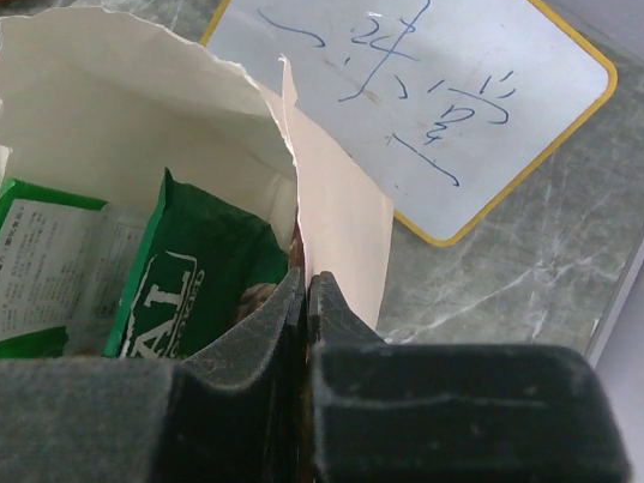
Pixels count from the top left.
How far off is the point at (x=307, y=320) from whoever took this picture, in mm? Tell me briefly.

107 millimeters or so.

Please determine whether the point at (x=641, y=357) is closer to the camera than the point at (x=244, y=333). (Y/N)

N

Let me know the depth of the point at (x=518, y=320). Answer in mm. Tell me briefly.

488 millimeters or so.

Please estimate how far the point at (x=639, y=482) lies from the point at (x=377, y=165). Answer in mm. Tell me briefly.

About 379 millimeters.

Let me know the depth of the point at (x=546, y=187). Answer in mm. Tell me briefly.

485 millimeters, roughly.

